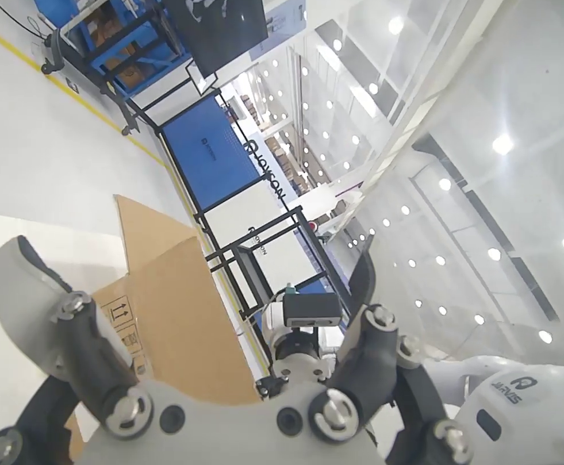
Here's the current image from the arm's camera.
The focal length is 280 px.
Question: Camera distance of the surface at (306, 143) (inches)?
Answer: 263.6 in

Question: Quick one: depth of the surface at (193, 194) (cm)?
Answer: 359.8 cm

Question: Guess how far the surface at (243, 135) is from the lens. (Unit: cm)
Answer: 365.0 cm

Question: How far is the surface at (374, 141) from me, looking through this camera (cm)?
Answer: 549.7 cm

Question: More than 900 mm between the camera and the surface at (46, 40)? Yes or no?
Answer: Yes

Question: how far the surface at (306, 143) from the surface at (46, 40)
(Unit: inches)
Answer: 213.3 in

